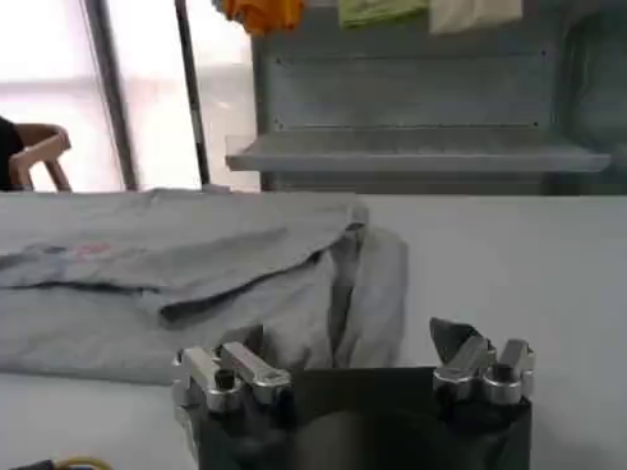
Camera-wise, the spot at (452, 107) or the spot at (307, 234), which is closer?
The closer one is the spot at (307, 234).

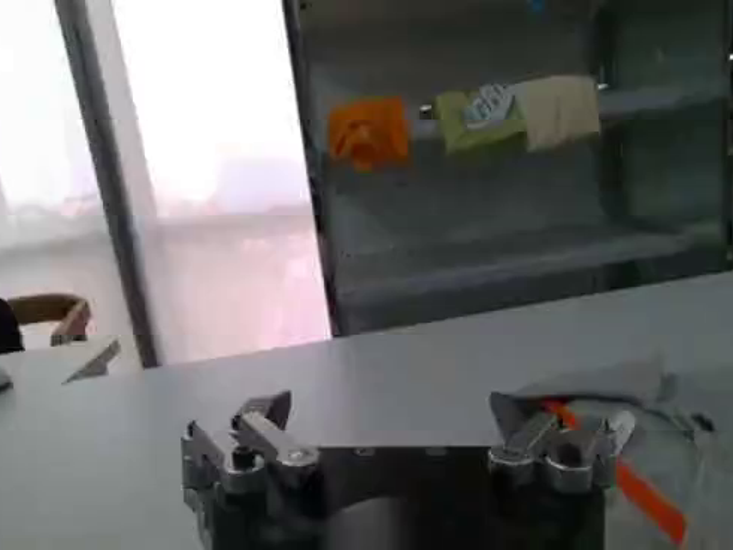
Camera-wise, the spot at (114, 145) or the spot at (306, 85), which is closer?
The closer one is the spot at (306, 85).

